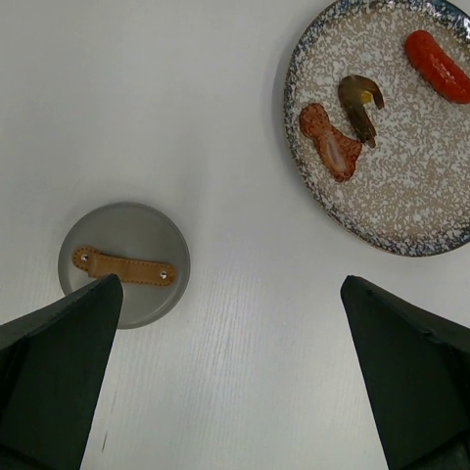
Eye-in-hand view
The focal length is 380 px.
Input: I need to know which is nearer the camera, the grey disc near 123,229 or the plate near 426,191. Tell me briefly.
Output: The grey disc.
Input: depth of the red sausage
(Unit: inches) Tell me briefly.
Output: Looks like 14.9 inches.
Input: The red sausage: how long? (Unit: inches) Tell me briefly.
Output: Looks like 3.6 inches.
